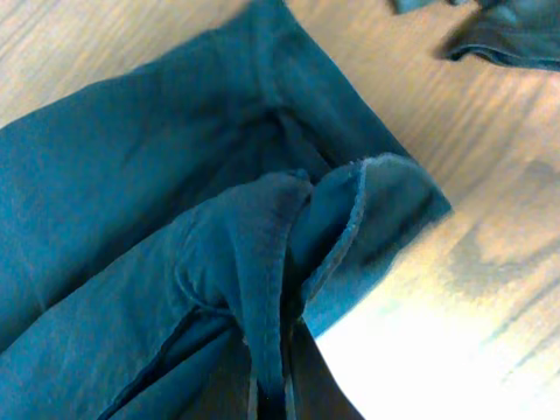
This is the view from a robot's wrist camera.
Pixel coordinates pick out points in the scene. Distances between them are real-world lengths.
Going straight from the spot at (363,306) to the spot at (124,160) covers 20.3 cm.
From the viewpoint of this photo, the spot at (33,176) is 29.6 cm away.
From the lens, the spot at (124,160) is about 28.4 cm away.
The distance from the camera to the spot at (363,306) is 24.8 cm.
The range from the camera to the spot at (469,190) is 24.8 cm.
Along the camera's viewing axis, the spot at (499,100) is 25.2 cm out.
Of the spot at (292,348) and the spot at (296,33), the one nearer the lens is the spot at (292,348).
